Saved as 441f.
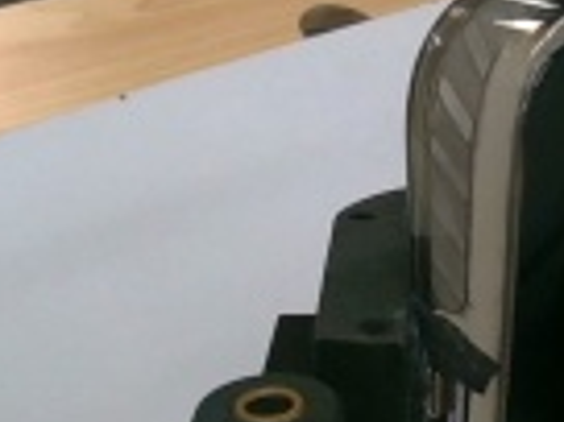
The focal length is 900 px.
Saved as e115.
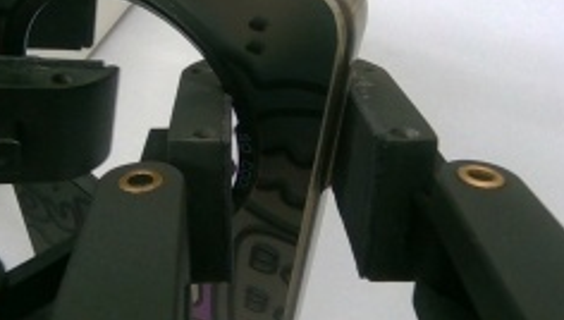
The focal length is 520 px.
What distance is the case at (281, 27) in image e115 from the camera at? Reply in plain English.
8.0 cm from the camera.
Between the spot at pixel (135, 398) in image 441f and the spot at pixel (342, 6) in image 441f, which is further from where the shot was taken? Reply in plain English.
I'd go with the spot at pixel (342, 6) in image 441f.
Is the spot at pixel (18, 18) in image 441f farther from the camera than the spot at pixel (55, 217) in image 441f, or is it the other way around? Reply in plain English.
The spot at pixel (18, 18) in image 441f is farther.
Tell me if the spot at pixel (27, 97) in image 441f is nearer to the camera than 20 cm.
no
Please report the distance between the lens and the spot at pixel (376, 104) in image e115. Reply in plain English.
Depth: 8.7 cm.
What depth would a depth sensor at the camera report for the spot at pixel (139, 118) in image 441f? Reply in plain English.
Maybe 41.4 cm.
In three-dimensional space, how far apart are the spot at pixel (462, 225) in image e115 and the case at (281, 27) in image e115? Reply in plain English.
~3.9 cm
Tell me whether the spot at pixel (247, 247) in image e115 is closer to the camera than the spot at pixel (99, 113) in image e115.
no
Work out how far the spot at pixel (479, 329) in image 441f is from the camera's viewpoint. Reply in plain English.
Maybe 7.9 cm.
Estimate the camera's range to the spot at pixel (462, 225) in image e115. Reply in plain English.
Estimated at 6.8 cm.
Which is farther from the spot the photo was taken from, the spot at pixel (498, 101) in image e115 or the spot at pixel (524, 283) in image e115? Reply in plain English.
The spot at pixel (498, 101) in image e115, by depth.
